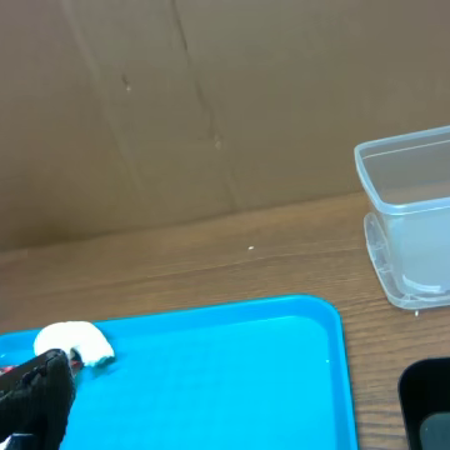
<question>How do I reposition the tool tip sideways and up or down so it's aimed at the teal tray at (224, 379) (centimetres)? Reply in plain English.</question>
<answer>Needs 3.5 centimetres left and 19.0 centimetres down to point at the teal tray.</answer>
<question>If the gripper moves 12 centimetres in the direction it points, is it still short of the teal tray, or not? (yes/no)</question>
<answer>yes</answer>
